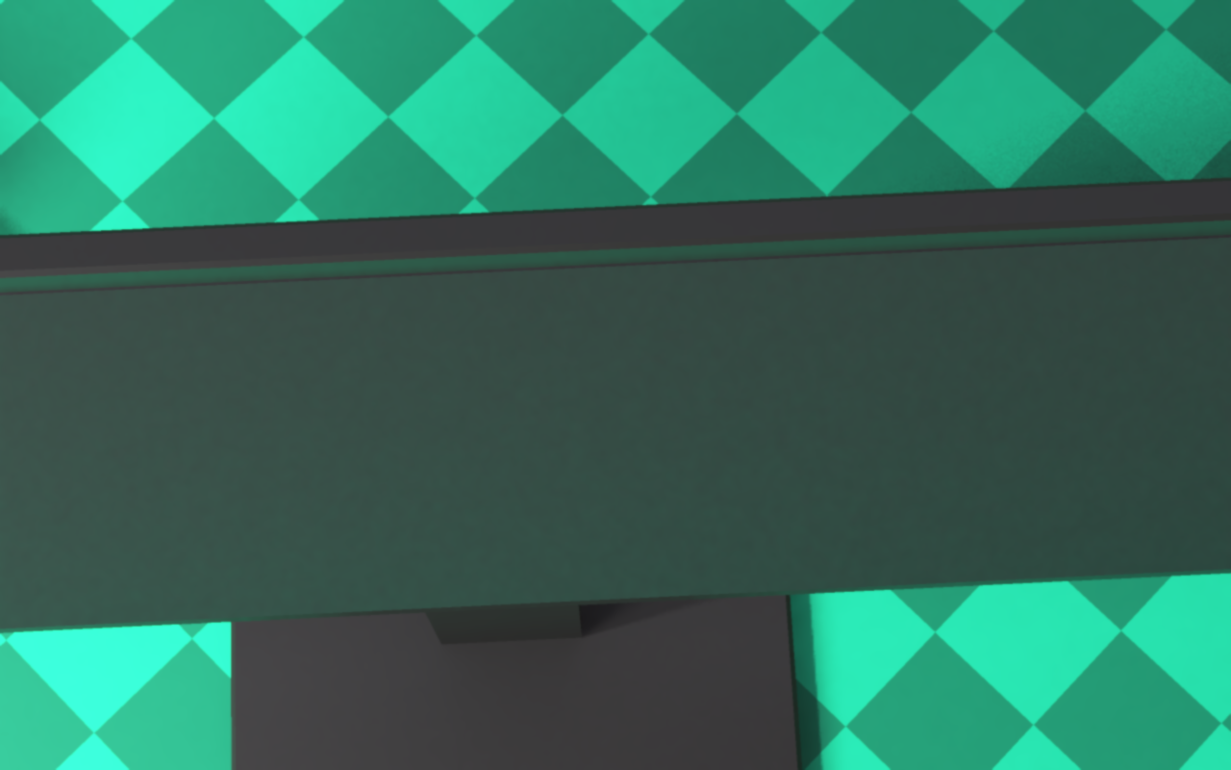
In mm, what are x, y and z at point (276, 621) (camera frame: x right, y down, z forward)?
(-133, 92, 873)

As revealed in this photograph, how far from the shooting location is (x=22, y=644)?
2.889 feet

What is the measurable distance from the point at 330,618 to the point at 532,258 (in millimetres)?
502

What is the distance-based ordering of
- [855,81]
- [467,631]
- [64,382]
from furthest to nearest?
[855,81] → [467,631] → [64,382]

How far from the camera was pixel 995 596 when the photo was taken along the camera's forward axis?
2.902ft

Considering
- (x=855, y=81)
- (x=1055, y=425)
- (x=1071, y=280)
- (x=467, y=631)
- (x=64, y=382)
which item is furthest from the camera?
(x=855, y=81)

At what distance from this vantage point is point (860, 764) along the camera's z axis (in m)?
0.867

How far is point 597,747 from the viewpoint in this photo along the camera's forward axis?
859 mm

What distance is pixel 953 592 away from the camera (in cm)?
88.5

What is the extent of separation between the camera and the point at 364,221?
0.392 meters

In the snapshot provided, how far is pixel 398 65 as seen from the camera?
3.101ft

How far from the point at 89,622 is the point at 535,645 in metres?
0.202

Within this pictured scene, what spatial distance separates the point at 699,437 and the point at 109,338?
154 mm

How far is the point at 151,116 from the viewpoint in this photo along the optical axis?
939 millimetres

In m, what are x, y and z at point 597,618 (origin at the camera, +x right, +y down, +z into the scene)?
(-0.007, 0.091, 0.872)

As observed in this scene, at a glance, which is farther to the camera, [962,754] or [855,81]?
[855,81]

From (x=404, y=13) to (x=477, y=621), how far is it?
0.281m

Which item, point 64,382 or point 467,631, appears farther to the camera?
point 467,631

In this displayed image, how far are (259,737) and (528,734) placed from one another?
4.10 inches

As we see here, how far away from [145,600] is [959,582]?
263 mm

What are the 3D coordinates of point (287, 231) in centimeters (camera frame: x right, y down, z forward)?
(-5.8, -2.7, 39.1)

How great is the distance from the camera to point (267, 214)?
92.8 centimetres
